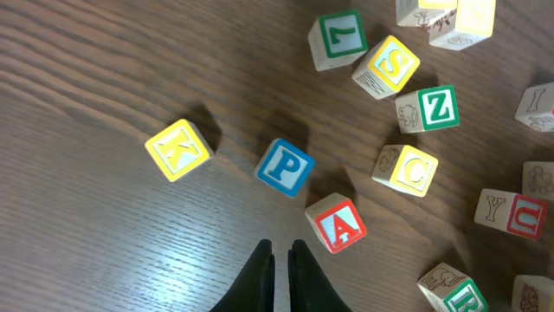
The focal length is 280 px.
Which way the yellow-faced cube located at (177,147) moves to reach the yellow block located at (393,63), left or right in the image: right.
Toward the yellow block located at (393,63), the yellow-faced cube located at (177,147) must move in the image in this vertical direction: up.
